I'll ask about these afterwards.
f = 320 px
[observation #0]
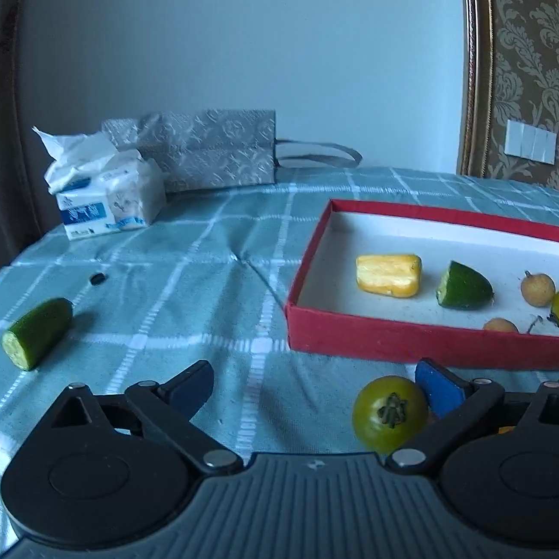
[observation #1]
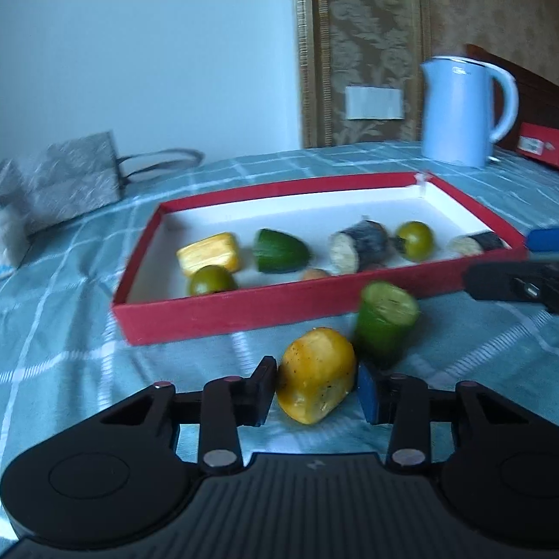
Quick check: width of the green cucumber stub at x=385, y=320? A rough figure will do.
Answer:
Around 28 millimetres
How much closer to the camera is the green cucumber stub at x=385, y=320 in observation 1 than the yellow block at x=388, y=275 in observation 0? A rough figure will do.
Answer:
71 millimetres
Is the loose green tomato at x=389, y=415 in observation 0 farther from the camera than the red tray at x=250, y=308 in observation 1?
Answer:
No
